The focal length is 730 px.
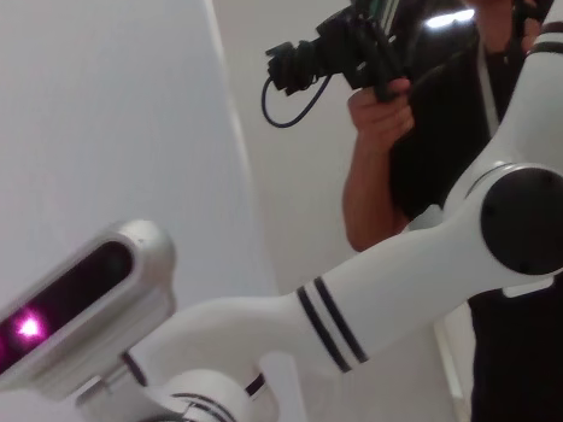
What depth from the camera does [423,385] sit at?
1.752m

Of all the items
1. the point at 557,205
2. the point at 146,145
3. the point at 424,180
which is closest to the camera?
the point at 557,205

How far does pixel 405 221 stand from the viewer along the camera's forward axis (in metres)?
1.086

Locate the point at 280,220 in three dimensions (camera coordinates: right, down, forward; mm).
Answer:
(-3, 23, 1835)

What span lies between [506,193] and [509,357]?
0.604 m

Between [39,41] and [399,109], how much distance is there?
41.1cm

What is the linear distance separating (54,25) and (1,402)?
1.292 ft

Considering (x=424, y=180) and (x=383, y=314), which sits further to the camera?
(x=424, y=180)

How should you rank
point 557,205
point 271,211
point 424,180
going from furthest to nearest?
point 271,211, point 424,180, point 557,205

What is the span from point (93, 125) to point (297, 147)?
111.3 centimetres

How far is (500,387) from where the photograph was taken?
1040 millimetres

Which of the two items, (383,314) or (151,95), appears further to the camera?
(151,95)

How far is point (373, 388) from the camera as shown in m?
1.748

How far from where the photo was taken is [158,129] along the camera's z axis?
0.779m

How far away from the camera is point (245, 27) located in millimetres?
1927

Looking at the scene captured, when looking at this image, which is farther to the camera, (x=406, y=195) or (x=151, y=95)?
(x=406, y=195)

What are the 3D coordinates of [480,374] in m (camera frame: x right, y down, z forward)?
(0.293, 0.241, 1.086)

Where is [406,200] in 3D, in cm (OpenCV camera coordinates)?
(18.3, -1.5, 107.2)

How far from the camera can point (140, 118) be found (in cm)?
78.0

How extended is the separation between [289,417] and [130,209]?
268 millimetres

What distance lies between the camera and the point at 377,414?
1.738 metres

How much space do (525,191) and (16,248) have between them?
519 millimetres

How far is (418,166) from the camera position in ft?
3.464
